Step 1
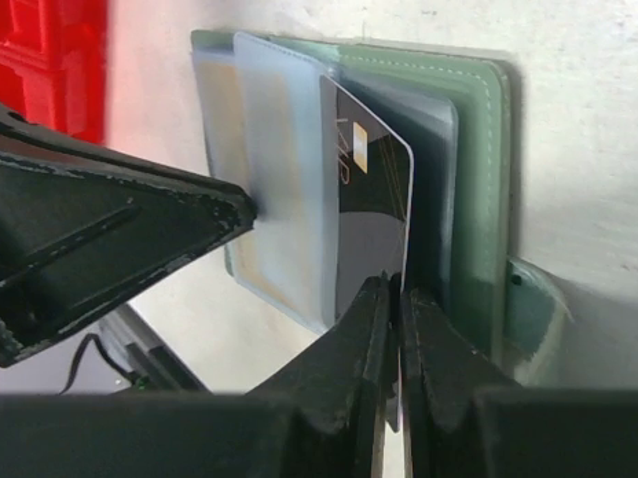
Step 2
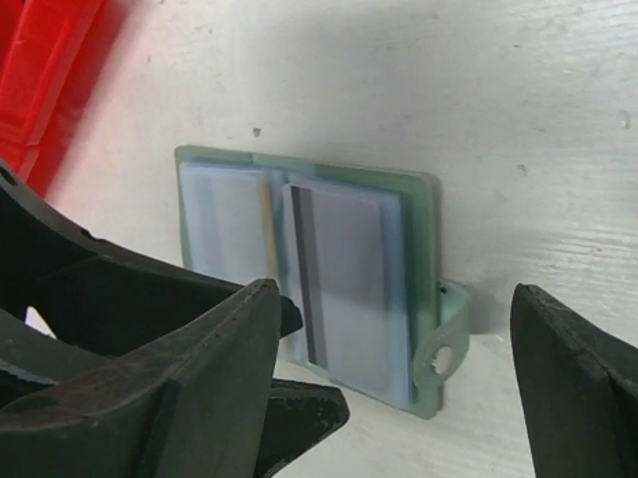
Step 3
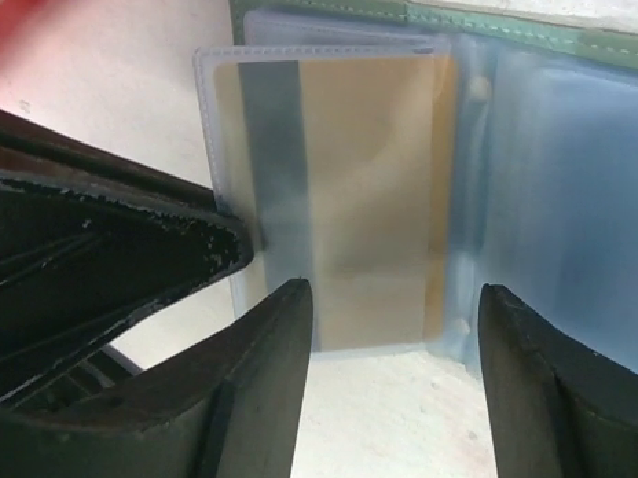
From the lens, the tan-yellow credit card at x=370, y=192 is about 15 centimeters away.
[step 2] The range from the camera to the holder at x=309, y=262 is 27 centimeters.
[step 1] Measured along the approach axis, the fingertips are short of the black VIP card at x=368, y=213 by 2 centimeters.
